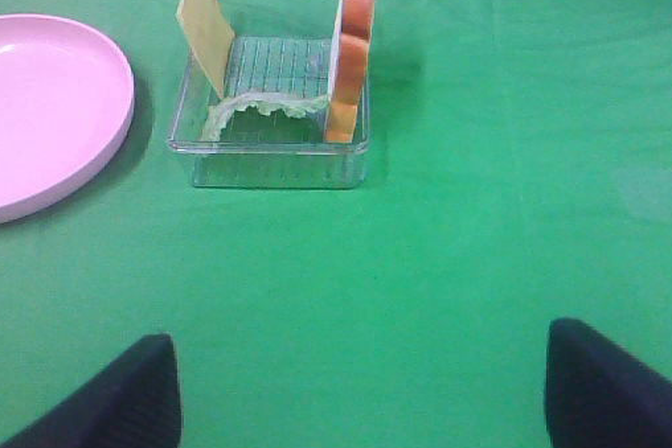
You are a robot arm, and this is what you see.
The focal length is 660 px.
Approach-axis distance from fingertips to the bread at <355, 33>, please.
322 millimeters
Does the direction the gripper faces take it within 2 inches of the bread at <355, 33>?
yes
